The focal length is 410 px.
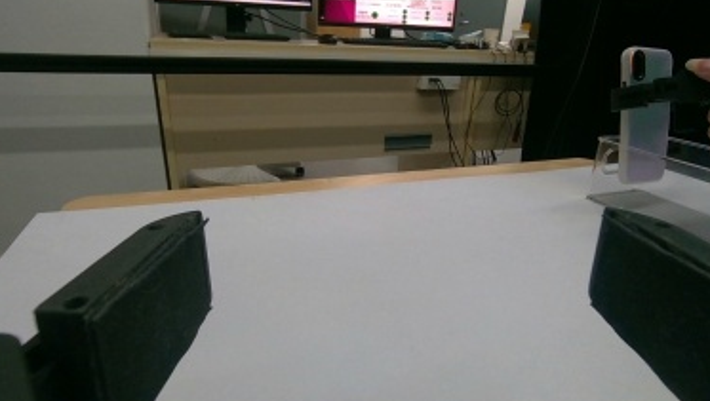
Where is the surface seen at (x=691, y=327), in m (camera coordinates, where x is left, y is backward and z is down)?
(-0.056, -0.068, 0.021)

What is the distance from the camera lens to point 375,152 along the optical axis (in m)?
1.665

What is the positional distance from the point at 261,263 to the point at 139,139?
47.63 inches

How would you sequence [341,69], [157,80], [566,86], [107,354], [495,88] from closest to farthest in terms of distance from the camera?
[107,354]
[341,69]
[157,80]
[566,86]
[495,88]

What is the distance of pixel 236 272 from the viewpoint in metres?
0.312

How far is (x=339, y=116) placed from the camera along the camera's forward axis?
1555 millimetres

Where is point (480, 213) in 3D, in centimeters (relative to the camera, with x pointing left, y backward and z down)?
(-13.3, -43.6, 1.4)

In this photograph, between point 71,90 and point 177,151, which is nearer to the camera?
point 71,90

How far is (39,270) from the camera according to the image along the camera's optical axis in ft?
0.995

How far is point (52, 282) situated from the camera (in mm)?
291

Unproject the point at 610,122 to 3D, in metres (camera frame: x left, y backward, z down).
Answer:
(-0.879, -1.411, -0.269)

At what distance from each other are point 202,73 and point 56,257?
82.3 centimetres

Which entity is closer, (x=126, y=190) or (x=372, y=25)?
(x=126, y=190)

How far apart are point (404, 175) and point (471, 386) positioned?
1.354ft

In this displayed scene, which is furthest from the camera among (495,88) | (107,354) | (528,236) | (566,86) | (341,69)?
(495,88)

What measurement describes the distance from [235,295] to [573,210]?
0.373 meters

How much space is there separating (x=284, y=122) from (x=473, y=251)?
123.9 centimetres

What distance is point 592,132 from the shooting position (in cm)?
144.5

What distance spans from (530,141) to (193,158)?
4.045 feet

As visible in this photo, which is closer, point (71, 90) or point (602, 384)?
point (602, 384)

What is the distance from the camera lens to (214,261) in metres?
0.327

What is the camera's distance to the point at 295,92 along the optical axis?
57.69 inches

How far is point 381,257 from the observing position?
0.343 m
